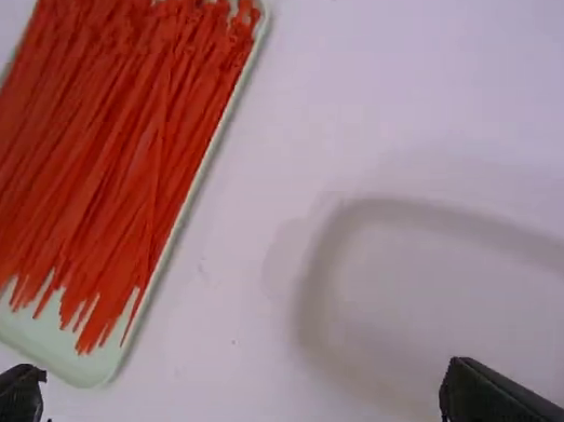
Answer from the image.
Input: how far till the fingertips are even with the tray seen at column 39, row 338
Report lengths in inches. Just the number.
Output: 9
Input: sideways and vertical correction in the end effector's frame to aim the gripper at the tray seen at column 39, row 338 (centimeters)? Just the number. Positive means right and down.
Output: -18, 18
